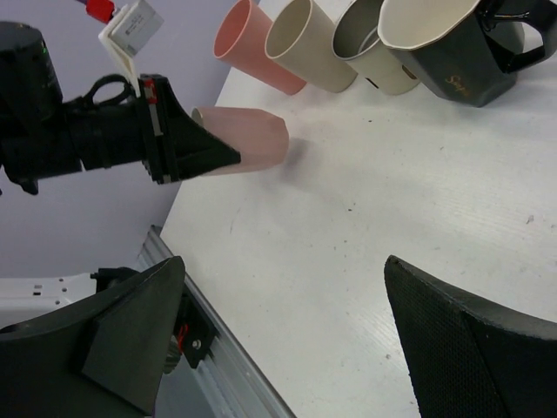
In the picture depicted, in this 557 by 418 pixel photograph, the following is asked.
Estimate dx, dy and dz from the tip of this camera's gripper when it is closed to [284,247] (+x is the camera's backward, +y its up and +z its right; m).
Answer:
(-0.295, -0.025, 0.000)

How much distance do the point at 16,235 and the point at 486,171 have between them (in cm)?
78.5

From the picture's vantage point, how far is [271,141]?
420mm

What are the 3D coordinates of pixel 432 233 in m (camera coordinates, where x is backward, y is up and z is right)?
(-0.303, -0.017, 0.131)

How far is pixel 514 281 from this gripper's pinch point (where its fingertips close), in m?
0.197

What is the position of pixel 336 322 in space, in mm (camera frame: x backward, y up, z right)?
(-352, -111, 52)

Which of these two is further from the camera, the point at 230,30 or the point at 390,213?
the point at 230,30

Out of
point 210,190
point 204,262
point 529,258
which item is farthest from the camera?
point 210,190

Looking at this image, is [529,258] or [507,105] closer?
[529,258]

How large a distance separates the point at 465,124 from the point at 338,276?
7.57 inches

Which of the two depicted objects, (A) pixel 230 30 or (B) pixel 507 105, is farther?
(A) pixel 230 30

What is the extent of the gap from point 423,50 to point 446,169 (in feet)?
0.384

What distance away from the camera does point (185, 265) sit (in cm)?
63.3

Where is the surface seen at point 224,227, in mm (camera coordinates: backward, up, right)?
(-569, -22, -102)

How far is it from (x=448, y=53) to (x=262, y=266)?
329 mm

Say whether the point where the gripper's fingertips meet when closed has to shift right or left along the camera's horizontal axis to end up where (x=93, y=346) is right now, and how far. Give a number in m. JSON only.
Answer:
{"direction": "left", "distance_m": 0.043}

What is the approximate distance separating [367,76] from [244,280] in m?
0.310

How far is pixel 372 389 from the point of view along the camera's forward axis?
30.3 centimetres

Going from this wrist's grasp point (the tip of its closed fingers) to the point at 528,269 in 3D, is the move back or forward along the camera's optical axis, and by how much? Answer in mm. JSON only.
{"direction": "forward", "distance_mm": 93}

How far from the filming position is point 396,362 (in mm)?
294

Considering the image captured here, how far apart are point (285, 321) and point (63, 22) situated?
0.626 m

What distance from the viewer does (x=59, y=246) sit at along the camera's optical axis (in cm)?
70.2

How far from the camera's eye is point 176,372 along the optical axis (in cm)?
55.2

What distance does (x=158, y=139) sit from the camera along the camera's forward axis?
308mm

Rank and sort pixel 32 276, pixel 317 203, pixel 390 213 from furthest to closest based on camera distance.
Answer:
pixel 32 276 → pixel 317 203 → pixel 390 213

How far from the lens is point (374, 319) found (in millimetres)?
321

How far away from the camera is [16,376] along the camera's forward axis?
5.7 cm
